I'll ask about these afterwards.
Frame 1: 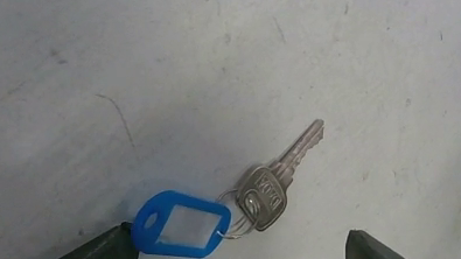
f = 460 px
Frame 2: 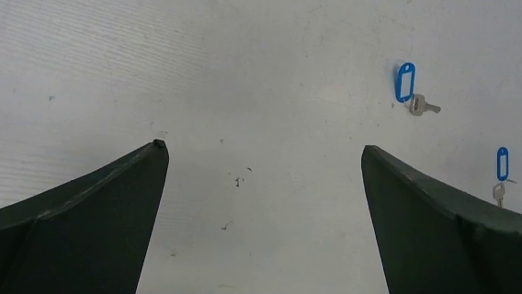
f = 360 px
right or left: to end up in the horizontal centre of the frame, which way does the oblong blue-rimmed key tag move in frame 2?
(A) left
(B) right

A

